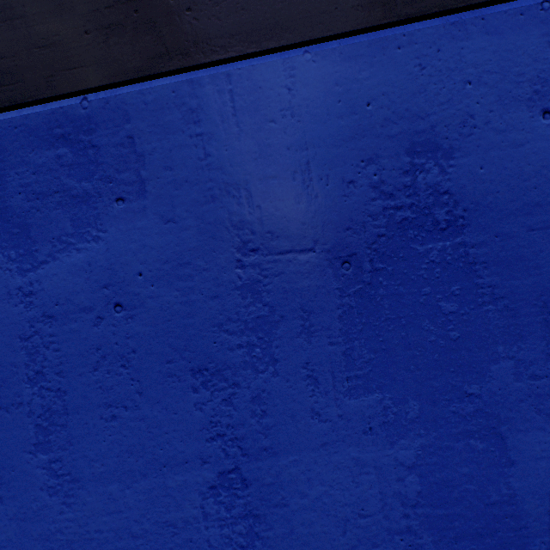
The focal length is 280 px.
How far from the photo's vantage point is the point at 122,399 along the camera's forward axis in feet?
4.07

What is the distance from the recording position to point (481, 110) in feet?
3.91

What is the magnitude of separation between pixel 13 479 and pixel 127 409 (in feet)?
2.06

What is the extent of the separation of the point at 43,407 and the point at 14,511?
49cm

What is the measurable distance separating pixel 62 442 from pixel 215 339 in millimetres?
847

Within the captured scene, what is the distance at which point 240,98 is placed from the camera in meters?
1.24

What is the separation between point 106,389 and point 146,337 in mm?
302

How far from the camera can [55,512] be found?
1247mm

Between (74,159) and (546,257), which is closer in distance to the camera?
(546,257)

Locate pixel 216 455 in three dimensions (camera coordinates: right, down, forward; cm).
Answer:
(-26, 80, 122)

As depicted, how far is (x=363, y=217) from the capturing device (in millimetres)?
1208

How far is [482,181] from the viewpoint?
1.19 meters

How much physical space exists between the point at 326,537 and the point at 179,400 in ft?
2.87

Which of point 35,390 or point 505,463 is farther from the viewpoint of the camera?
point 35,390

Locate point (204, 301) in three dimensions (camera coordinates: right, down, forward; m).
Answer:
(-0.32, 0.12, 1.23)

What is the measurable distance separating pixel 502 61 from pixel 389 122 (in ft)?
1.79

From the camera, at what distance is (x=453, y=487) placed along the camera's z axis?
1172 mm

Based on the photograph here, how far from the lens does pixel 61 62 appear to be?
4.20 ft

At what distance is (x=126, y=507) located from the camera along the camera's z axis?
1.23 m

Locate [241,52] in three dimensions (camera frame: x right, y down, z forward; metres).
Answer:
(-0.15, -1.00, 1.24)
